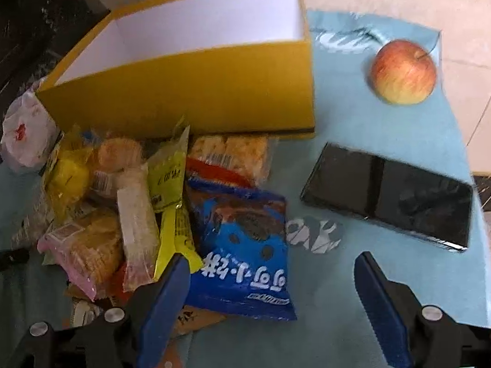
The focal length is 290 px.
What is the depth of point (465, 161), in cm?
26.0
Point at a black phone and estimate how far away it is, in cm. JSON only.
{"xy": [388, 196], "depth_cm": 24.5}
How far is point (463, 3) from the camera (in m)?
0.367
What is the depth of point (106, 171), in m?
0.248
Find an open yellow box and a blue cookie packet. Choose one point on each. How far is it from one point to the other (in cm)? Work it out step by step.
Open yellow box: pixel (194, 76), depth ≈ 23.1 cm
Blue cookie packet: pixel (240, 246), depth ≈ 19.2 cm
Difference in the image plane ≈ 14.6 cm
Depth difference = 23.1 − 19.2 = 3.9 cm
Distance = √(difference in the image plane² + depth difference²) = √(14.6² + 3.9²) = 15.1 cm
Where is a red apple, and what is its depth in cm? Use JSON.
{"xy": [405, 71], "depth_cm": 26.5}
